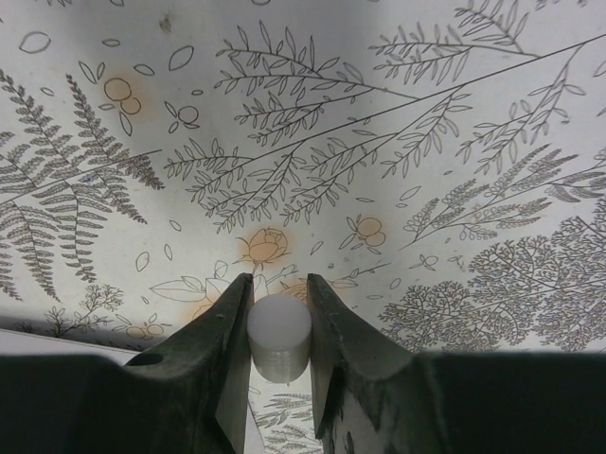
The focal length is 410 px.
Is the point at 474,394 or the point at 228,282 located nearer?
the point at 474,394

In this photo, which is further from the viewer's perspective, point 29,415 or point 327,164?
point 327,164

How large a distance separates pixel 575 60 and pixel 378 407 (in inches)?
5.71

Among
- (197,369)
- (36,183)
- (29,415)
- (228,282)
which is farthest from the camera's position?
(228,282)

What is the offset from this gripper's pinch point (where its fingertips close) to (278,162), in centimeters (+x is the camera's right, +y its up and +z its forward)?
(-0.1, 4.4, 0.6)

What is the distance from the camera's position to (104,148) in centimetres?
14.6

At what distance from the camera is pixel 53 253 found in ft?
0.564

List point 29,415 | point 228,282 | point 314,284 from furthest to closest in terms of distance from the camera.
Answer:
point 228,282 → point 314,284 → point 29,415

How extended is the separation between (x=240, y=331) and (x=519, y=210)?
0.440 ft

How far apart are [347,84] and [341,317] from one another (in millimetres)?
81

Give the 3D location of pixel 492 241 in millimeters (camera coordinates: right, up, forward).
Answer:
(84, -7, 186)

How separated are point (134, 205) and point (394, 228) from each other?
0.354 feet

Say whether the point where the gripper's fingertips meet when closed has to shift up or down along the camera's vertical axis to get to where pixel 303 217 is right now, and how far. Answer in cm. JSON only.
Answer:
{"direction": "up", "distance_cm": 2.4}

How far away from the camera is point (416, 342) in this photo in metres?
0.225

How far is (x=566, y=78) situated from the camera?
0.145 m

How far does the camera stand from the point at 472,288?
0.203 metres

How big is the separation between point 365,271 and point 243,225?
0.202 feet

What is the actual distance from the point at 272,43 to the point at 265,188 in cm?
5.3

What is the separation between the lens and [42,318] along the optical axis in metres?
0.194

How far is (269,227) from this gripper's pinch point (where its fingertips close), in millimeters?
31

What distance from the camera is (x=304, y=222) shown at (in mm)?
172

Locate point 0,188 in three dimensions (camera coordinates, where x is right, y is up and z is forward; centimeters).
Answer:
(-11.7, 1.5, 15.2)

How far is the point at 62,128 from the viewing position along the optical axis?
0.140 m

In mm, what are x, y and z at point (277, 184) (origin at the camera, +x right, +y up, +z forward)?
(-10, 16, 161)

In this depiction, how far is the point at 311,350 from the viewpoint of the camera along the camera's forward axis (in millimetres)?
128

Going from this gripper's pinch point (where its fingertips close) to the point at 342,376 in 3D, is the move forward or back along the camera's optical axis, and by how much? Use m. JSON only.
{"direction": "back", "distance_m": 0.081}
